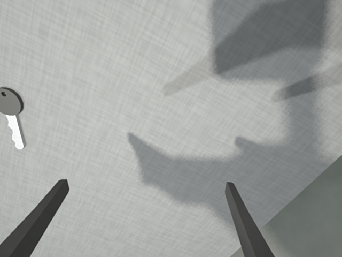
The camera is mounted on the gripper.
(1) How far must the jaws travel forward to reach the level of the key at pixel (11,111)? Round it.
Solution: 8 centimetres
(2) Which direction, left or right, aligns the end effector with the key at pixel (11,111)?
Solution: left
